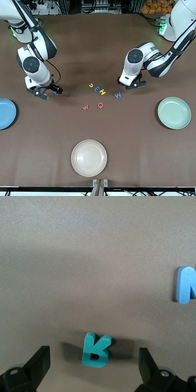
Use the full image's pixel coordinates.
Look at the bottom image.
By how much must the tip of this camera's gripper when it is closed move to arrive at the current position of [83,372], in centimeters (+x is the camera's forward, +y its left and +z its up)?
(0.1, 1.2, -1.8)

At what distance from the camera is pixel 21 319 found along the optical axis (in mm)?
161

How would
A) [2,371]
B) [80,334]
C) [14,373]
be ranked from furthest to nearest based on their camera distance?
[2,371] → [80,334] → [14,373]

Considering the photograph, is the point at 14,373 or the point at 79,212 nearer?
the point at 14,373

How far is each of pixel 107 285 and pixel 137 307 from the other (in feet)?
0.113

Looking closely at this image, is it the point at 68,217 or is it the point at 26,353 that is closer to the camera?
the point at 68,217

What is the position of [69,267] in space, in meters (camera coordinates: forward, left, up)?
(0.144, 0.026, 0.024)

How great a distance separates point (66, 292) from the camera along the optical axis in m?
0.149

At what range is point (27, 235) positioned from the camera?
143mm

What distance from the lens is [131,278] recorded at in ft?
0.455

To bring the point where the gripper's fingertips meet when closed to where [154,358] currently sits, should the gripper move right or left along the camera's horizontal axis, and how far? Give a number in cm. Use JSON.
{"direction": "right", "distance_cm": 5.9}

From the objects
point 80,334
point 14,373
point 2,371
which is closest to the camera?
point 14,373

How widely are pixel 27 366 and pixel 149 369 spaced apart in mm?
91

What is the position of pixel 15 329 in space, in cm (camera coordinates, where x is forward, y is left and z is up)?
(16.4, 8.4, -3.6)

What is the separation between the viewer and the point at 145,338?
5.84 inches

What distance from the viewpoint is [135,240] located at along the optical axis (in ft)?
0.432

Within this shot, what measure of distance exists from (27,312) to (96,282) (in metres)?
0.075

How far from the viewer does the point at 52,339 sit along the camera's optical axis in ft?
0.528

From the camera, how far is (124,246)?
0.439 ft

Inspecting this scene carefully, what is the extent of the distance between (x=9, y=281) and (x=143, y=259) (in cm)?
12.6

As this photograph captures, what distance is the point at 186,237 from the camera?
0.126 m

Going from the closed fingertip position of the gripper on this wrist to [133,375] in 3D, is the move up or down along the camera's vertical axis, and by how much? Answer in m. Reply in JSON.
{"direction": "down", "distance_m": 0.019}

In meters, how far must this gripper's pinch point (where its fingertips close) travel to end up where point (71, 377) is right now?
0.035

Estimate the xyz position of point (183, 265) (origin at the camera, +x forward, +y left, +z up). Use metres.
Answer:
(0.131, -0.073, 0.024)

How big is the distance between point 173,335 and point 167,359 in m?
0.025

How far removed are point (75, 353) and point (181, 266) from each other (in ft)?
0.425

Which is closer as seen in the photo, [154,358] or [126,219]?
[126,219]
